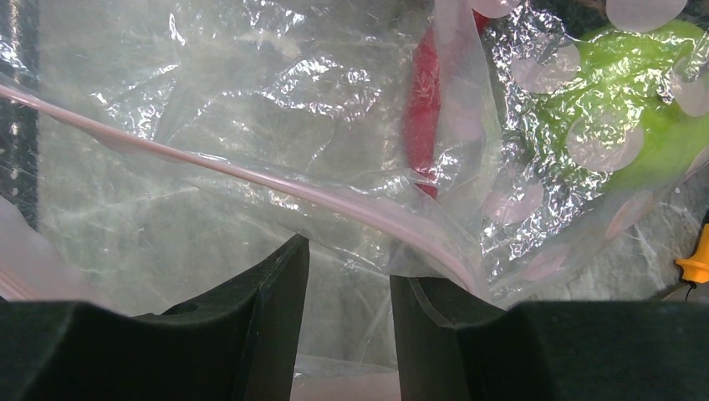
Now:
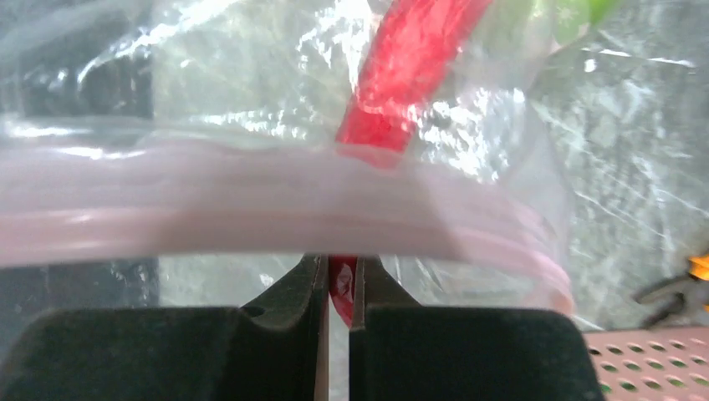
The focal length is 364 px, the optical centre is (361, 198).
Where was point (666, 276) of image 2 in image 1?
[659, 288]
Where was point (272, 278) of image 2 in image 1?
hidden
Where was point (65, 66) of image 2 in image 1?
out of view
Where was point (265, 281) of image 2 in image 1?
hidden
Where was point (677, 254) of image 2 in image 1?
[661, 259]
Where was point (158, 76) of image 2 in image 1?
[46, 117]
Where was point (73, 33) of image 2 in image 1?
out of view
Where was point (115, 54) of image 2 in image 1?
out of view
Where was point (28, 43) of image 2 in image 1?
out of view
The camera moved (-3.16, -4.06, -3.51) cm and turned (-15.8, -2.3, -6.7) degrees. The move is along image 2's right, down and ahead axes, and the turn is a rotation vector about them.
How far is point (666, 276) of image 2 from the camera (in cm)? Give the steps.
In image 1: (659, 288)
Lens distortion: small
Corrected for the turn = (659, 288) rotated by (15.8, 2.3, 6.7) degrees = (664, 222)
Disparity in y = 222 - 276 = -54 px
Pixels from centre = 222 - 198 = 24 px
Depth = (focal length · move down - pixels from centre · move ahead) / disparity = (364 · (-4.06) - 24 · (-3.51)) / (-54) = (-1477.84 - (-84.24)) / (-54) = -1393.6 / (-54) = 25.8 cm
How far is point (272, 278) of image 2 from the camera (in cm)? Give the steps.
In image 1: hidden, so can't triangulate
Depth by eye ≈ 24.9 cm
